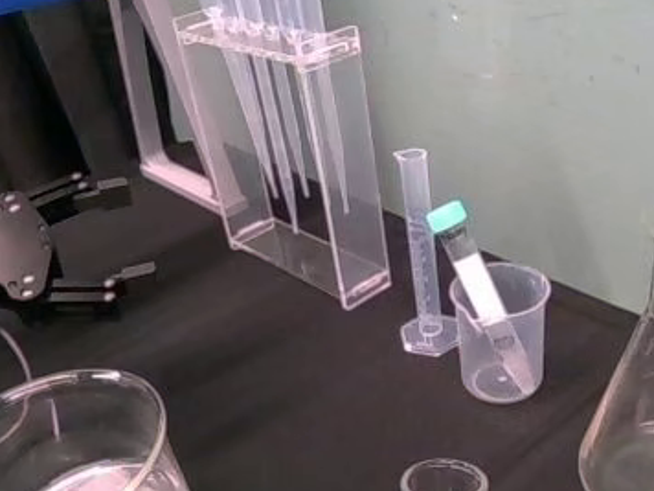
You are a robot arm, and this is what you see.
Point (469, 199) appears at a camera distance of 98.3 centimeters.
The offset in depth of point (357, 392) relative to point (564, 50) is -31.1 centimeters.
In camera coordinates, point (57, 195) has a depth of 46.6 centimeters.
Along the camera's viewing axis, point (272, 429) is 43.5 centimeters out.
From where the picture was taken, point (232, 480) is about 40.3 centimeters away.
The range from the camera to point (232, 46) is 52.4 centimeters.
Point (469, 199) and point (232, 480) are 66.0 centimeters apart.
